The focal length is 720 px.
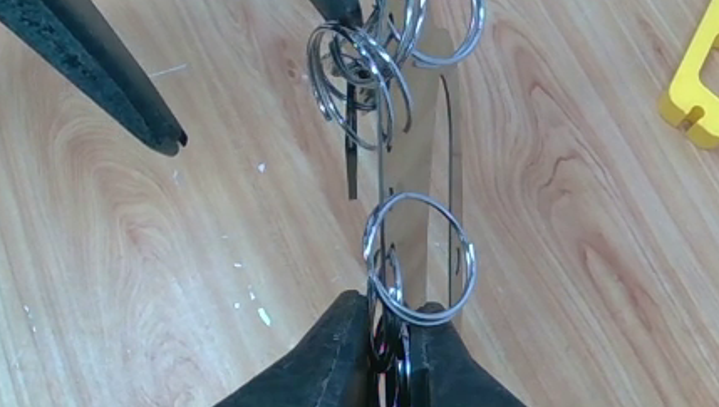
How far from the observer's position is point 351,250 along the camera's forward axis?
0.330 metres

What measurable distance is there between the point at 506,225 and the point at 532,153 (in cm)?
3.9

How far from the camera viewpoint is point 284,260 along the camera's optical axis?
33.0 centimetres

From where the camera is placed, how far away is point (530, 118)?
1.138 ft

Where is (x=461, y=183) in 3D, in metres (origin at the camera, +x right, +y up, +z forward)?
(0.049, 0.009, 0.337)

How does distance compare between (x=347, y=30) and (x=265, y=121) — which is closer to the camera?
(x=347, y=30)

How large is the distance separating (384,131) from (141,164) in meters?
0.249

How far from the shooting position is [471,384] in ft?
0.312

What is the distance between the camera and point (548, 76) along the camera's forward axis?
354 mm

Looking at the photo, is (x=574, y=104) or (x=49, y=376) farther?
(x=574, y=104)

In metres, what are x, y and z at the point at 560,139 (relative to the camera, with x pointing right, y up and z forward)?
(0.098, 0.031, 0.343)

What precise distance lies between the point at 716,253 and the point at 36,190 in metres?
0.318

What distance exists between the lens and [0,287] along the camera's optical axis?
0.331 metres

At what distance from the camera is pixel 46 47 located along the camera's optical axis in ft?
0.343

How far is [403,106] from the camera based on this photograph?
121mm

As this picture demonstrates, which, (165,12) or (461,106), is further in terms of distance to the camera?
(165,12)

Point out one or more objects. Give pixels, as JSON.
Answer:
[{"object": "keyring", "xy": [418, 148]}]

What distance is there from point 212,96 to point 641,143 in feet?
0.688
